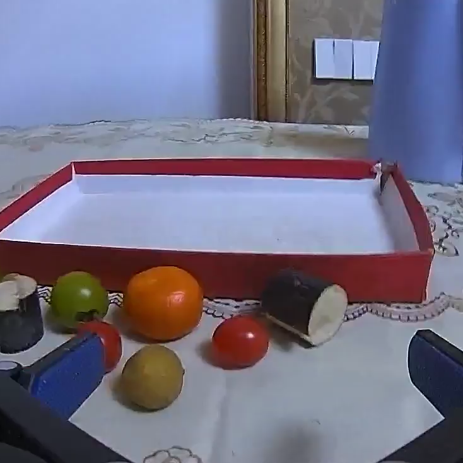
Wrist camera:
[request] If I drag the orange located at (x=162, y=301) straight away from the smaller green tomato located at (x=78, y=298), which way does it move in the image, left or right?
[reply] Right
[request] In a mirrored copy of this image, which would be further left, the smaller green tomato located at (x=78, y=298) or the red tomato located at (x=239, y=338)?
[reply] The red tomato
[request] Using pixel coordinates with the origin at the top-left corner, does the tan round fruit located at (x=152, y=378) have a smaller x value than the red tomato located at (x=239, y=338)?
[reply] Yes
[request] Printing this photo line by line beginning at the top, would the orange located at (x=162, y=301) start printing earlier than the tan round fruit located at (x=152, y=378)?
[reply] Yes
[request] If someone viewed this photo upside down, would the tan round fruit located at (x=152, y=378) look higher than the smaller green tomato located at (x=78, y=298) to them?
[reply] Yes
